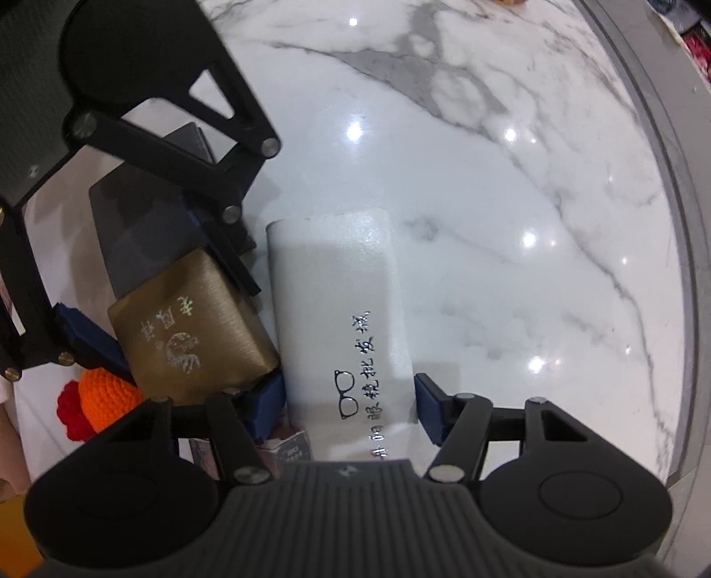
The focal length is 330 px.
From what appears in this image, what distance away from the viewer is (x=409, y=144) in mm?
179

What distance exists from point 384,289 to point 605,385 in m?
0.176

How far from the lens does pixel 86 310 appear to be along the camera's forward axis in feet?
0.507

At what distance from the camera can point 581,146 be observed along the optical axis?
192 mm

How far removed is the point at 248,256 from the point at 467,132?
0.155m

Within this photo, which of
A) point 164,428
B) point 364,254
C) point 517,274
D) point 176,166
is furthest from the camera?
point 517,274

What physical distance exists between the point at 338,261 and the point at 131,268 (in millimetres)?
99

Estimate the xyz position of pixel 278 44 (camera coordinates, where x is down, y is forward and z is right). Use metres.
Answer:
(-0.187, 0.184, -0.054)

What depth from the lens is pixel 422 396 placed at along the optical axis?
0.119 metres

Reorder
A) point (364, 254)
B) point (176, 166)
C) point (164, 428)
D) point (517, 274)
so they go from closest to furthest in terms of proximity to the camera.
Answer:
point (164, 428) < point (176, 166) < point (364, 254) < point (517, 274)

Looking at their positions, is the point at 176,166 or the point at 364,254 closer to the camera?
the point at 176,166

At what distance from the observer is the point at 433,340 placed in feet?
0.547

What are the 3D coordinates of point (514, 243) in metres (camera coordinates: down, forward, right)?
(-0.034, 0.177, 0.095)

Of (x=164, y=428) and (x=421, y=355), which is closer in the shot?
(x=164, y=428)

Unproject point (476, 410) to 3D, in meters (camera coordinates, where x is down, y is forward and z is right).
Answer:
(0.031, 0.087, 0.035)

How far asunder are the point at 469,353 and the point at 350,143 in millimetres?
135

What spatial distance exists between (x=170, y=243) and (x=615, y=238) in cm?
28.2

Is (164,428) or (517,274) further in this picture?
(517,274)

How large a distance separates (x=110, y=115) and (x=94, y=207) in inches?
3.29

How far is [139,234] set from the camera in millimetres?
131

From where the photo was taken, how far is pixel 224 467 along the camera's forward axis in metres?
0.056

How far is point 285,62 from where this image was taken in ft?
0.596

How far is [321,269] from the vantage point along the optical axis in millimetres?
129
